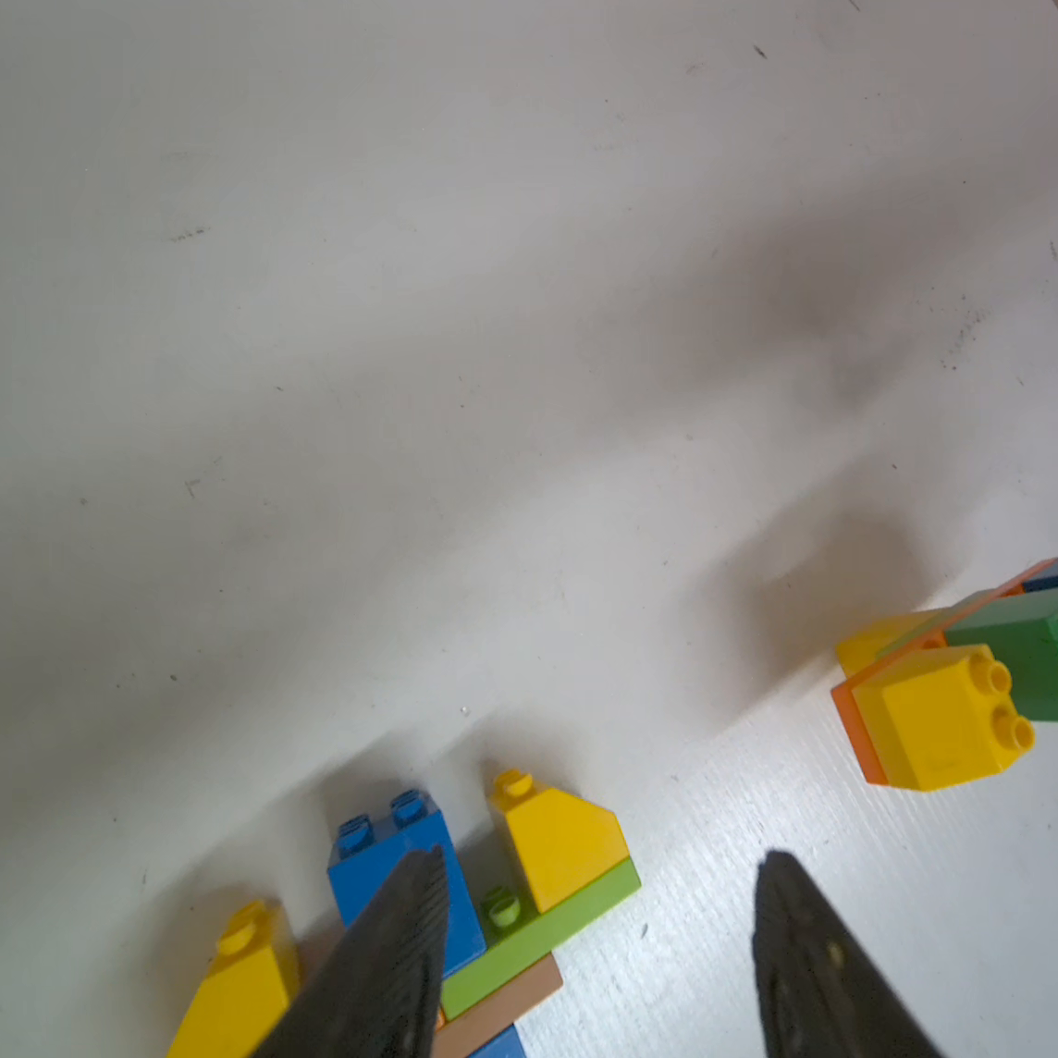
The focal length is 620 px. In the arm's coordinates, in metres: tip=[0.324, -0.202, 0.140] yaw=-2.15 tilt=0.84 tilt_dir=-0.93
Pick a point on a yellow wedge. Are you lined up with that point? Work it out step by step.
Yellow wedge: at (559, 844)
Going straight down, the gripper lands at: (469, 809)
Offset right in the image ≈ 0.022 m
Offset up in the image ≈ -0.007 m
Image right, in the arm's axes = (cos(yaw), sin(yaw)) = (cos(-2.15), sin(-2.15)) = (-0.547, -0.837)
Image up, in the arm's axes = (-sin(yaw), cos(yaw)) = (0.837, -0.547)
Move = offset right · image right + offset up · image up = 0.022 · (-0.547, -0.837) + (-0.007) · (0.837, -0.547) = (-0.018, -0.015) m
Target = tip + move = (0.324, -0.202) + (-0.018, -0.015) = (0.306, -0.217) m
Length of the move = √((-0.018)² + (-0.015)²) = 0.023 m
Lined up (within 0.02 m)? 0.023 ≥ 0.02, so no
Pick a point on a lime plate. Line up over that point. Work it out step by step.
Lime plate: at (554, 925)
Going straight down, the gripper lands at: (469, 809)
Offset right in the image ≈ 0.020 m
Offset up in the image ≈ -0.027 m
Image right, in the arm's axes = (cos(yaw), sin(yaw)) = (cos(-2.15), sin(-2.15)) = (-0.547, -0.837)
Image up, in the arm's axes = (-sin(yaw), cos(yaw)) = (0.837, -0.547)
Move = offset right · image right + offset up · image up = 0.020 · (-0.547, -0.837) + (-0.027) · (0.837, -0.547) = (-0.034, -0.002) m
Target = tip + move = (0.324, -0.202) + (-0.034, -0.002) = (0.290, -0.204) m
Length of the move = √((-0.034)² + (-0.002)²) = 0.034 m
Lined up to begin with (within 0.02 m)? 0.034 ≥ 0.02, so no
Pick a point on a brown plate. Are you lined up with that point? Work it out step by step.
Brown plate: at (505, 1002)
Going straight down, the gripper lands at: (469, 809)
Offset right in the image ≈ 0.007 m
Offset up in the image ≈ -0.044 m
Image right, in the arm's axes = (cos(yaw), sin(yaw)) = (cos(-2.15), sin(-2.15)) = (-0.547, -0.837)
Image up, in the arm's axes = (-sin(yaw), cos(yaw)) = (0.837, -0.547)
Move = offset right · image right + offset up · image up = 0.007 · (-0.547, -0.837) + (-0.044) · (0.837, -0.547) = (-0.041, 0.018) m
Target = tip + move = (0.324, -0.202) + (-0.041, 0.018) = (0.283, -0.184) m
Length of the move = √((-0.041)² + 0.018²) = 0.045 m
Lined up (within 0.02 m)? 0.045 ≥ 0.02, so no
